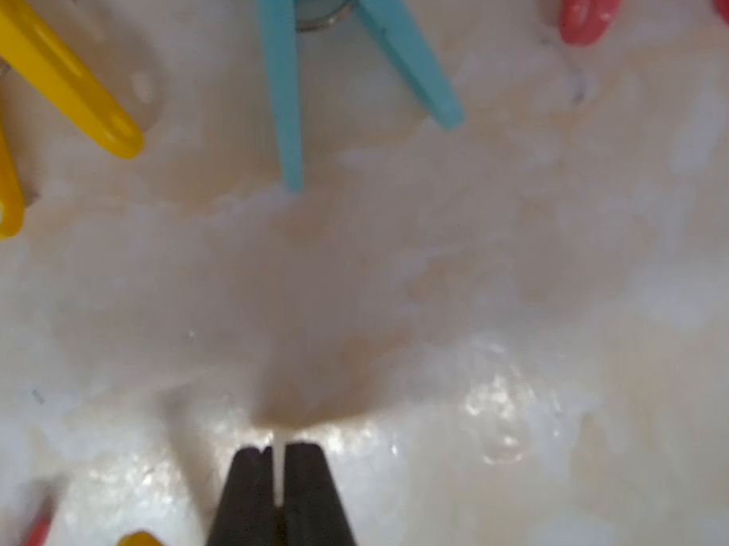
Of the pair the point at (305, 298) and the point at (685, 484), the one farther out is the point at (685, 484).
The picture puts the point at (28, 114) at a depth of 85 mm.
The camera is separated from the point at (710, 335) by 116 mm.
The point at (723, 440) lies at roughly 124 mm from the camera.
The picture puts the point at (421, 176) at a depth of 99 mm.
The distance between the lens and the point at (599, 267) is 109 mm.
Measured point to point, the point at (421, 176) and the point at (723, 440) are 78 mm apart.
